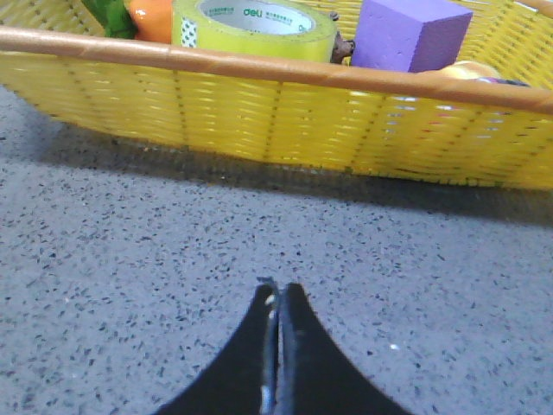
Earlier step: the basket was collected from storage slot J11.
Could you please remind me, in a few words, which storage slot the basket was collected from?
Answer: Storage slot J11
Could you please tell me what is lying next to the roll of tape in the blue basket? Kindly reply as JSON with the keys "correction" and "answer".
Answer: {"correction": "The basket is yellow with a brown rim, not blue.", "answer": "A purple block and an orange item with green leaves are near the roll of tape."}
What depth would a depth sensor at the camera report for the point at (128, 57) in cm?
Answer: 16.9 cm
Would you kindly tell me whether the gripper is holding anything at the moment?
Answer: No, the gripper does not appear to be holding anything.
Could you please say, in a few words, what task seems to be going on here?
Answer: Possibly picking items from a basket
